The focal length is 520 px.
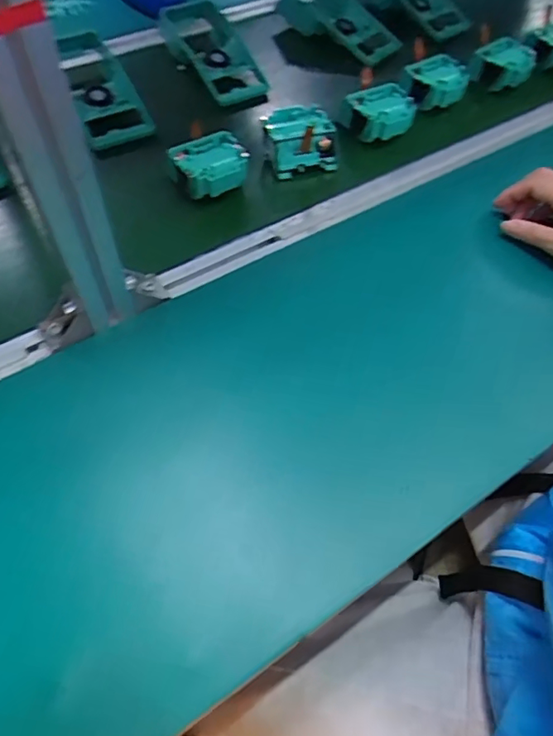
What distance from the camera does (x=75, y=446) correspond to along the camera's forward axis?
52.3cm

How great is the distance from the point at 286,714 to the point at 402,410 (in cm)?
37.2

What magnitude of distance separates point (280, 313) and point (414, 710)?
0.427 m

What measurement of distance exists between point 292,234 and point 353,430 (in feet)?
0.932

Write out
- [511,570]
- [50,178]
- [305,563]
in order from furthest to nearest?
[305,563] → [511,570] → [50,178]

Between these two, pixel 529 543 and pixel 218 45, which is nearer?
pixel 529 543

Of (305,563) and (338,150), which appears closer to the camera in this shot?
(338,150)

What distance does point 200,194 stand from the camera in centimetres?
57.8

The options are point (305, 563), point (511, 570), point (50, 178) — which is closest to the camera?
point (50, 178)

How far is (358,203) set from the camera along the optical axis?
23.05 inches

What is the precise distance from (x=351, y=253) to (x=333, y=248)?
22 millimetres

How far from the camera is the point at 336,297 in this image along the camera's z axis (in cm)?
60.4

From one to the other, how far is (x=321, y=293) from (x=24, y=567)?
420 millimetres

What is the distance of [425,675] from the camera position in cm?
53.7

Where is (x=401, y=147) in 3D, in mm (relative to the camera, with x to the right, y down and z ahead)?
(152, -269, 640)

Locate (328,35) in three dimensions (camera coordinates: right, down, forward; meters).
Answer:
(0.075, -0.485, 0.763)

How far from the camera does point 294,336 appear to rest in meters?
0.631

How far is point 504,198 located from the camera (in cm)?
55.2

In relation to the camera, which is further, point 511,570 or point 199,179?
point 199,179

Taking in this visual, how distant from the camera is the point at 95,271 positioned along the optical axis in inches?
16.38

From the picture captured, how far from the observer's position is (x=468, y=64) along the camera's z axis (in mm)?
676

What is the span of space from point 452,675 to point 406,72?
694mm

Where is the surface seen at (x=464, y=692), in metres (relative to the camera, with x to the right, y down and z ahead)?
(0.184, 0.318, 0.514)
